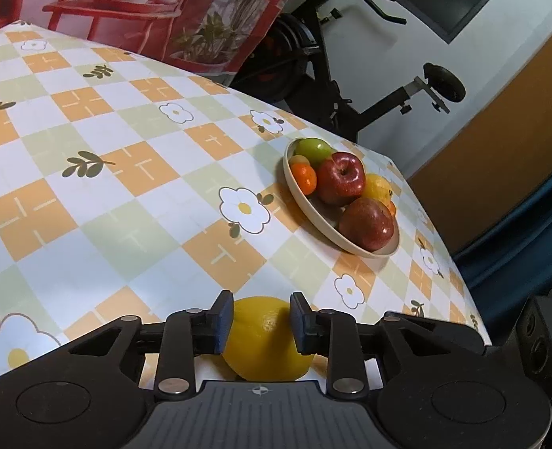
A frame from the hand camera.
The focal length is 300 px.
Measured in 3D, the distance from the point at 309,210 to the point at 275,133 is 0.173 metres.
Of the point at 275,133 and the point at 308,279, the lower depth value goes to the point at 308,279.
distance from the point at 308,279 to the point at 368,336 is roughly 0.179 metres
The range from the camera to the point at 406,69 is 1.233 metres.
